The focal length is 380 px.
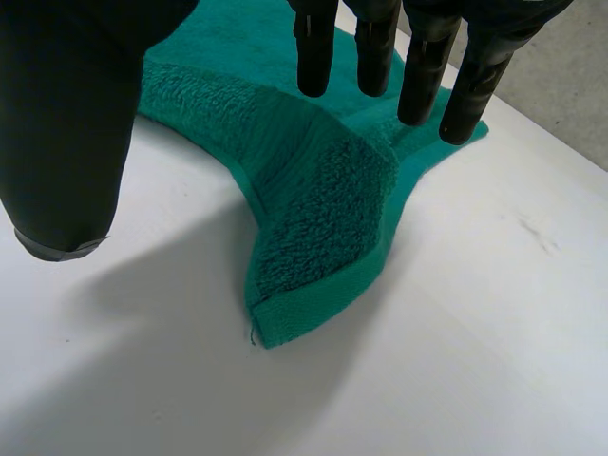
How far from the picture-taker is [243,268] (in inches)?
6.41

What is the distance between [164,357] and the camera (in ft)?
0.413

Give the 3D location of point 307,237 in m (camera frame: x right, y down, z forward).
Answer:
(0.003, 0.005, 0.154)

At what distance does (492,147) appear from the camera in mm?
406

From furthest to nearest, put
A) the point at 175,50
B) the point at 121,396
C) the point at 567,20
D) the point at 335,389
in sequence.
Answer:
1. the point at 567,20
2. the point at 175,50
3. the point at 335,389
4. the point at 121,396

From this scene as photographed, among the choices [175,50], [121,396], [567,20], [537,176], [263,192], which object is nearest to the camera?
[121,396]

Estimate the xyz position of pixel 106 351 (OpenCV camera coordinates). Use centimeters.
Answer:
(-6.3, 4.1, 12.0)

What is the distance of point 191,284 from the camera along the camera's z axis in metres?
0.148

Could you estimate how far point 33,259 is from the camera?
13.1 cm

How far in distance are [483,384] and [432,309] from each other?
0.040 m

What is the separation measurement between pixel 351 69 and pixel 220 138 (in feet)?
0.728

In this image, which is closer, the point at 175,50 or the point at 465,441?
the point at 465,441

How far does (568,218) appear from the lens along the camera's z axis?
355 mm

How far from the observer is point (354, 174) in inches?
6.53

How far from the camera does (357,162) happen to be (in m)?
0.167

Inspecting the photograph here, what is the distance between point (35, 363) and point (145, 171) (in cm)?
9.5

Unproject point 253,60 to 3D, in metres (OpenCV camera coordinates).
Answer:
(-0.038, -0.133, 0.301)

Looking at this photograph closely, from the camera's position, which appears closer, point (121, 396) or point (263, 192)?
point (121, 396)

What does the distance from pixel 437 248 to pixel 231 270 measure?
0.442ft

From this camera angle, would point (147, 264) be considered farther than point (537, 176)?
No

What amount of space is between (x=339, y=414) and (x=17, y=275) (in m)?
0.123

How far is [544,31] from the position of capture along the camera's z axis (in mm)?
549
